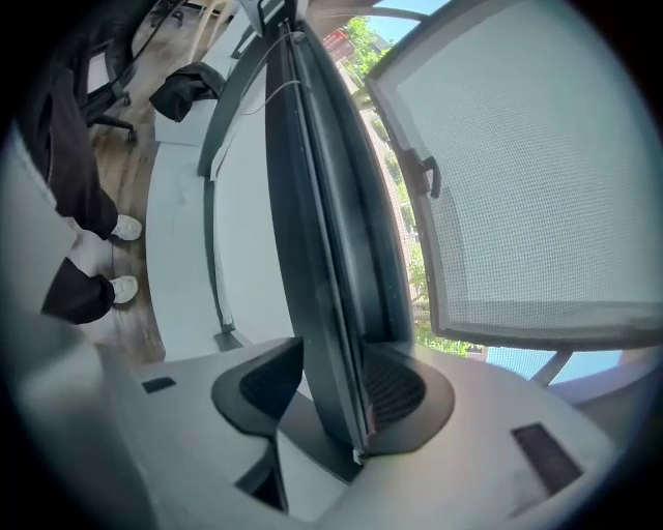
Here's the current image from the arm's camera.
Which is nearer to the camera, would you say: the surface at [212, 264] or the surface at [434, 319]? the surface at [434, 319]
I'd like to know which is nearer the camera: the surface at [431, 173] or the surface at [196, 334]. the surface at [431, 173]
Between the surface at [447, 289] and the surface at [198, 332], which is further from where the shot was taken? the surface at [198, 332]
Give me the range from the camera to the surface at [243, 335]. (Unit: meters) 0.632 meters
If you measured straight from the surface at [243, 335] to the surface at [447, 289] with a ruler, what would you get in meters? 0.802 meters
